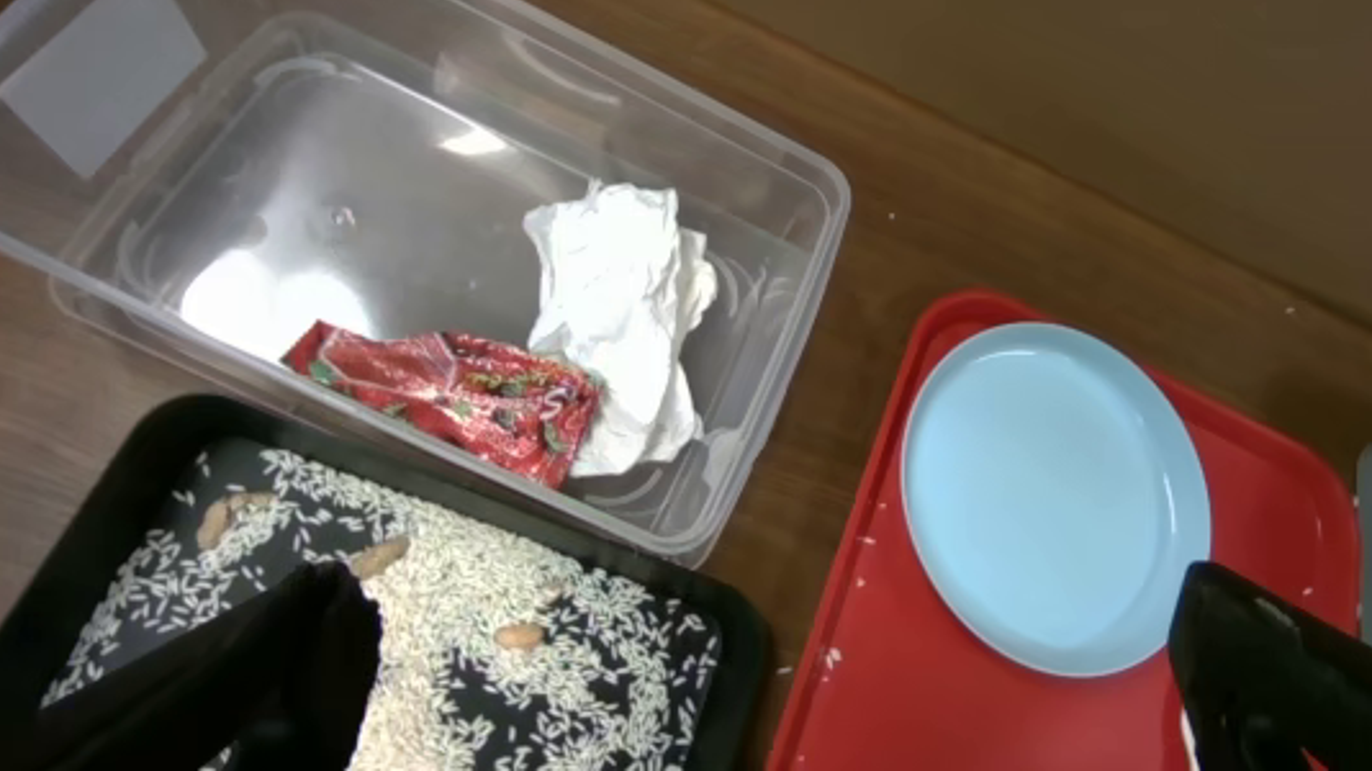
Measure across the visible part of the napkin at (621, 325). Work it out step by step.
True span ≈ 13.7 cm
Opposite edges: (619, 185), (625, 470)
Span in pixels = √((625 - 619)² + (470 - 185)²) = 285 px
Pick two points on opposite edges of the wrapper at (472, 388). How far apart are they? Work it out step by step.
True span ≈ 13.7 cm
Opposite edges: (316, 322), (585, 437)
Span in pixels = √((585 - 316)² + (437 - 322)²) = 293 px
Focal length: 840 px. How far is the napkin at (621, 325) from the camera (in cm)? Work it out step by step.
Depth = focal length · true span / span in pixels = 840 · 13.7 / 285 = 40.4 cm
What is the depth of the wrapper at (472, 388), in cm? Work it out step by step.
Depth = focal length · true span / span in pixels = 840 · 13.7 / 293 = 39.3 cm
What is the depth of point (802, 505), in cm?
42.6
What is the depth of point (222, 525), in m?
0.355
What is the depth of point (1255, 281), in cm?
55.8
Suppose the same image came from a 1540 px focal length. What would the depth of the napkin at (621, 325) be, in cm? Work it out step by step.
Depth = focal length · true span / span in pixels = 1540 · 13.7 / 285 = 74.0 cm
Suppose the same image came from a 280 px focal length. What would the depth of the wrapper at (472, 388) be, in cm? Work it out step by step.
Depth = focal length · true span / span in pixels = 280 · 13.7 / 293 = 13.1 cm
